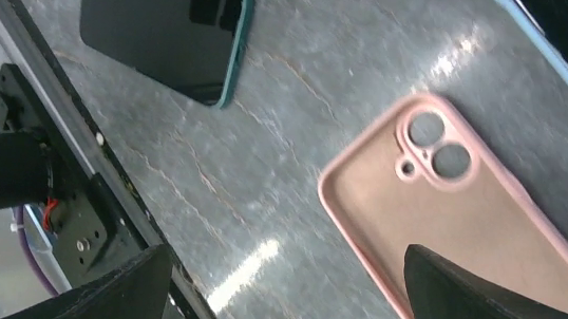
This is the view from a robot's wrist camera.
[request] Does this frame include the case? (Y/N)
[reply] Y
[request] How far must the fingertips go to be at the phone at <163, 22> (mm)? No need to be exact. Answer in a sentence.
[reply] The phone at <163, 22> is 183 mm away.
